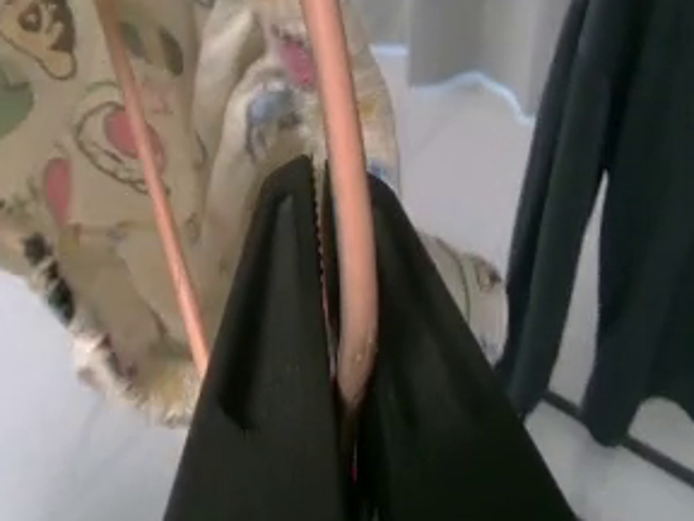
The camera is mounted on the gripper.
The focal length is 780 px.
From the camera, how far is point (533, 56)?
1430 mm.
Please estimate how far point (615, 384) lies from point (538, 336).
151 mm.
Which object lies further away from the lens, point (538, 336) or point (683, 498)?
Point (683, 498).
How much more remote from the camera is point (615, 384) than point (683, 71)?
306 mm.
